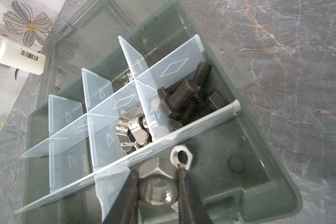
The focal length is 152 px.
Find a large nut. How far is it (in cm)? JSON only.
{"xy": [156, 191], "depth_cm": 9.1}
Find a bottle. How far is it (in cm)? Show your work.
Pixel: (11, 55)
Edges: (9, 66), (16, 43)
Apparent size = √((16 - 9)² + (66 - 43)²) = 24 px
True size ≈ 4.9 cm
Depth = focal length · true size / apparent size = 152 · 4.9 / 24 = 31.0 cm
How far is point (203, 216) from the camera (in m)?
0.061
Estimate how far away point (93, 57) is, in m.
0.290
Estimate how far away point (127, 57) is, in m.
0.168
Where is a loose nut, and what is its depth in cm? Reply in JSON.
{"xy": [182, 156], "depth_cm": 16.7}
